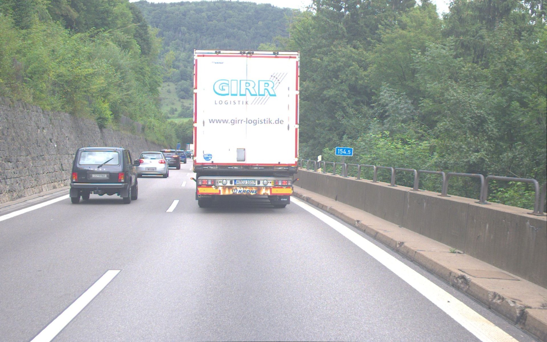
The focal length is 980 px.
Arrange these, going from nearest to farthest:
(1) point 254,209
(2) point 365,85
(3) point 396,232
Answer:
(3) point 396,232
(1) point 254,209
(2) point 365,85

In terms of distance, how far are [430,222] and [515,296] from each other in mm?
7275

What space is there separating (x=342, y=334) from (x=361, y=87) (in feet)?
218

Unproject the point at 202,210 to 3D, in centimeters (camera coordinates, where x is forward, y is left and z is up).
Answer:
(2469, 174, -107)

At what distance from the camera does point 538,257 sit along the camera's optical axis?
10671 mm

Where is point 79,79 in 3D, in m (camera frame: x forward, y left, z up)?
(45.34, 8.94, 4.08)

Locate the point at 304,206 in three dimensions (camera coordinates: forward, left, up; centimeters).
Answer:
(2648, -89, -106)

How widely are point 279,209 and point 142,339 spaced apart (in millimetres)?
17256

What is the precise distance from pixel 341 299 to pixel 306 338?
209 centimetres

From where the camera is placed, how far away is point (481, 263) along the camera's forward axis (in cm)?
1259

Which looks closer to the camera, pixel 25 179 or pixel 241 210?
pixel 241 210

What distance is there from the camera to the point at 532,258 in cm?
1089

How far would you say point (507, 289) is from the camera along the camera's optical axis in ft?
32.7

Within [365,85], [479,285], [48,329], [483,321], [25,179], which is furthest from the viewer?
[365,85]

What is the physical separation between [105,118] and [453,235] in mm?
44157

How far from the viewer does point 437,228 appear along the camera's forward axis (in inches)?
628

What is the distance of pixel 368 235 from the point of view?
1798 cm

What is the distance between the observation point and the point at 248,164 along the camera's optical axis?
22.9m

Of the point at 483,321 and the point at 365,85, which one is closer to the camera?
the point at 483,321

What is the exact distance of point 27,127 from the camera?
104 feet

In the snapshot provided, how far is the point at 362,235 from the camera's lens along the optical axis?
17.9 metres

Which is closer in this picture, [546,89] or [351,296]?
[351,296]

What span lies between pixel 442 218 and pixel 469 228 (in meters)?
1.93
